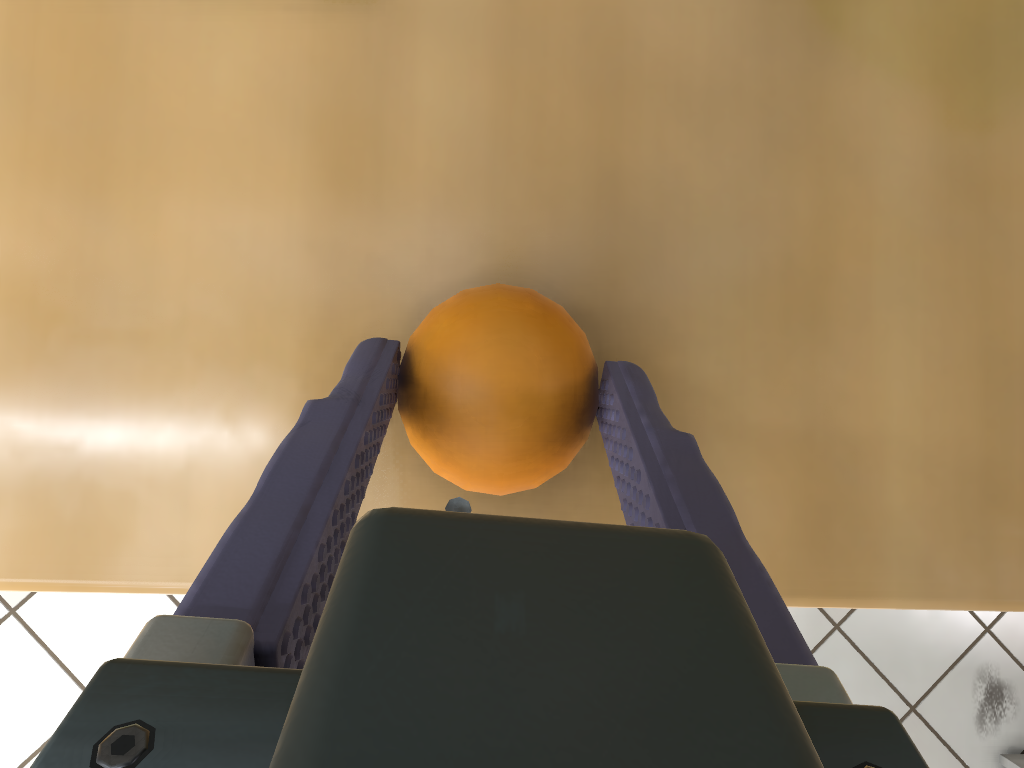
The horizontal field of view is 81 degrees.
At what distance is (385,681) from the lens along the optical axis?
0.116ft

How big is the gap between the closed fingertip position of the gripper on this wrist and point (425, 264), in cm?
5.5

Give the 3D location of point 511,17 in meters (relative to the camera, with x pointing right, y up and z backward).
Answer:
(0.000, 0.125, -0.205)

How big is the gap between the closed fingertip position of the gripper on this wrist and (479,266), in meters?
0.049

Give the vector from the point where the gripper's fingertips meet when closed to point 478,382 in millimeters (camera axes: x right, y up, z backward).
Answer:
(-5, -2, 25)

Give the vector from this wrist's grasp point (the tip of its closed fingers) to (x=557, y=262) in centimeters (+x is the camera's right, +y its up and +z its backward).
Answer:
(1.8, 3.9, -3.3)

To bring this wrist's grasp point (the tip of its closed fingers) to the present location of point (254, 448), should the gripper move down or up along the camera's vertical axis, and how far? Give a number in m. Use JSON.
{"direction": "down", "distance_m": 0.023}

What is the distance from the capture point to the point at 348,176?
0.199 meters

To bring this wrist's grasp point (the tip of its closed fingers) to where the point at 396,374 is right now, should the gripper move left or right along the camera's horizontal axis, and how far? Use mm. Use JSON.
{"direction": "left", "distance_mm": 27}

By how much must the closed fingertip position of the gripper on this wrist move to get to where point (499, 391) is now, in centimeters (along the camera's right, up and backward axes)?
(0.0, -0.4, 2.6)

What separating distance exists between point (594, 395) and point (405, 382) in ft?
0.165

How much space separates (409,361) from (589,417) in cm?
5.0

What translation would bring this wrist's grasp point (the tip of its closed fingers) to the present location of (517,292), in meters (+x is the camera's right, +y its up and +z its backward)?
(0.005, 0.023, 0.008)

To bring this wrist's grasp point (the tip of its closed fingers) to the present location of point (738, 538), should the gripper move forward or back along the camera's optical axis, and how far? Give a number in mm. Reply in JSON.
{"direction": "back", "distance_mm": 67}

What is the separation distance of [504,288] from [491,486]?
5.3 cm

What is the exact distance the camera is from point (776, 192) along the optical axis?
20.7cm

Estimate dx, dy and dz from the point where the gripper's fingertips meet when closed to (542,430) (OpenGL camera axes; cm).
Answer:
(1.1, -1.3, 2.1)

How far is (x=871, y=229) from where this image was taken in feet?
0.685

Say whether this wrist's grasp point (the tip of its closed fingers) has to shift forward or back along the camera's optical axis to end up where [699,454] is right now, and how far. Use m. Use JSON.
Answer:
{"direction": "back", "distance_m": 0.043}

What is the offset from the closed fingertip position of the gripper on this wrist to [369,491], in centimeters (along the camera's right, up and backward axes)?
(-4.3, -3.7, -2.5)
